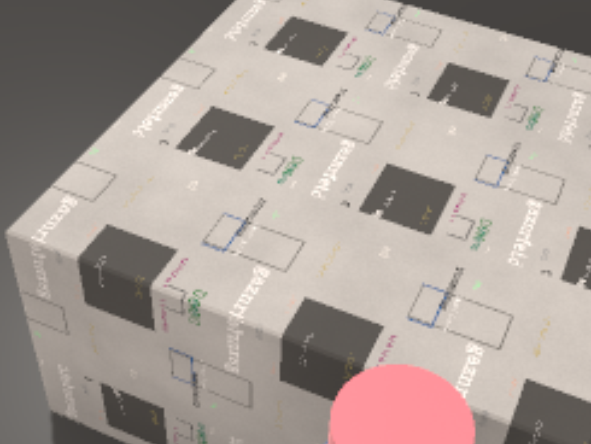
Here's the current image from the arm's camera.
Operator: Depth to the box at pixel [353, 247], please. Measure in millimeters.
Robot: The camera is 260 mm from the box at pixel [353, 247].
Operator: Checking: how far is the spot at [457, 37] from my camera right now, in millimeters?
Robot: Its depth is about 336 mm.
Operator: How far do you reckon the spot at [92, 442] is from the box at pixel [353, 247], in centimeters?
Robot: I'd say 11.6 cm.
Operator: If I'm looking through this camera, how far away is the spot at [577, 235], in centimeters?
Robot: It's roughly 26.7 cm from the lens.
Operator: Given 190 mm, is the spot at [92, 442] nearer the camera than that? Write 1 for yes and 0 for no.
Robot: 0
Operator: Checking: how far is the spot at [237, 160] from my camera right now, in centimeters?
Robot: 28.4 cm.
